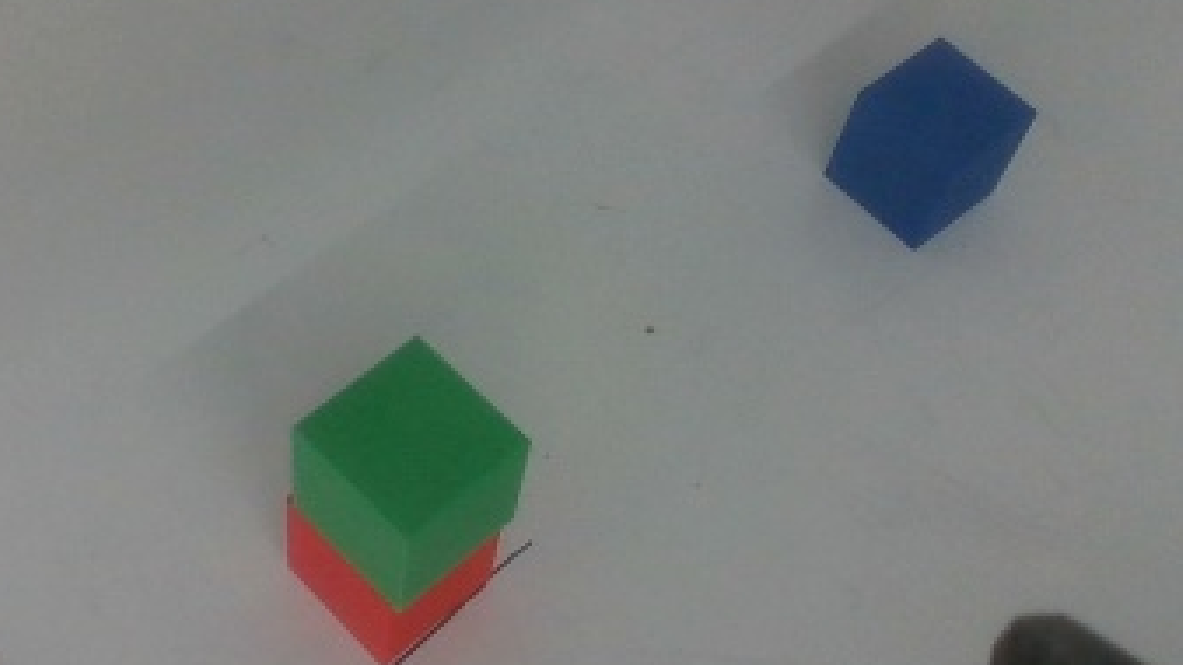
The small matte blue cube at (936, 120) — how wide is it in reality? -> 6.6 cm
Distance of the small matte blue cube at (936, 120) from the lens? -> 60.9 cm
